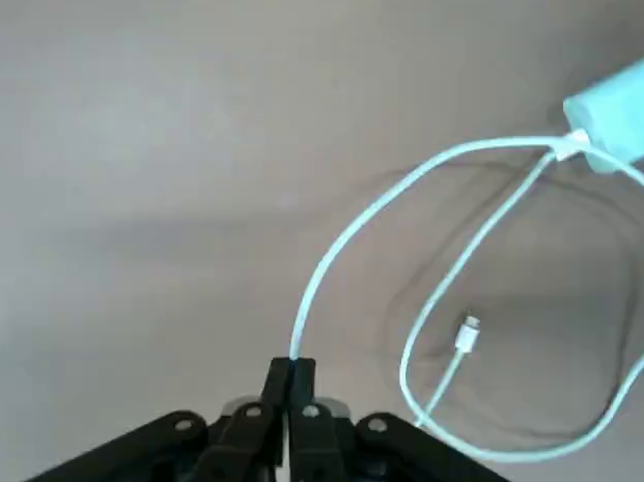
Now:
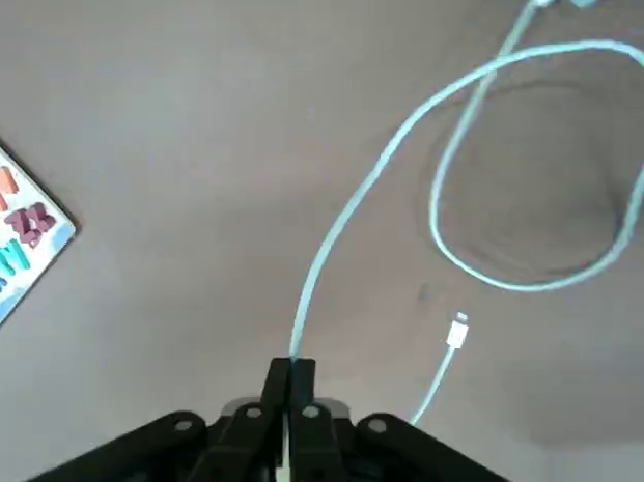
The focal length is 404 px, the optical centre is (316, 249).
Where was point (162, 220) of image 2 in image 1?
[86, 275]
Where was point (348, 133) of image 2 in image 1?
[329, 229]
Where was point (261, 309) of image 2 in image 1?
[185, 402]
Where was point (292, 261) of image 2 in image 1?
[234, 357]
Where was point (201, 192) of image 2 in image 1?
[141, 255]
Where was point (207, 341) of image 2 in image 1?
[111, 426]
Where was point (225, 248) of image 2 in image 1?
[156, 324]
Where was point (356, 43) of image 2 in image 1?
[357, 134]
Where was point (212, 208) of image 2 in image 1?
[150, 276]
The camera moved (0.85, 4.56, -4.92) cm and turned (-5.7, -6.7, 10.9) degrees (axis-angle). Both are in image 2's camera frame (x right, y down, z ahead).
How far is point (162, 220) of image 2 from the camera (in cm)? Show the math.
Same point in image 1: (86, 275)
Lens distortion: small
Corrected for the turn = (86, 275) rotated by (5.7, 6.7, -10.9) degrees = (151, 271)
Disparity in y = 271 - 220 = 51 px
Pixels from centre = 271 - 249 = 22 px
Depth = (focal length · move down - pixels from centre · move ahead) / disparity = (404 · 4.56 - 22 · (-4.92)) / 51 = (1842.24 - (-108.24)) / 51 = 1950.48 / 51 = 38.2 cm
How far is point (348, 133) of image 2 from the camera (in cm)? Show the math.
Same point in image 1: (329, 229)
Lens distortion: small
Corrected for the turn = (329, 229) rotated by (5.7, 6.7, -10.9) degrees = (369, 181)
Disparity in y = 181 - 133 = 48 px
Pixels from centre = 181 - 249 = -68 px
Depth = (focal length · move down - pixels from centre · move ahead) / disparity = (404 · 4.56 - (-68) · (-4.92)) / 48 = (1842.24 - 334.56) / 48 = 1507.68 / 48 = 31.4 cm
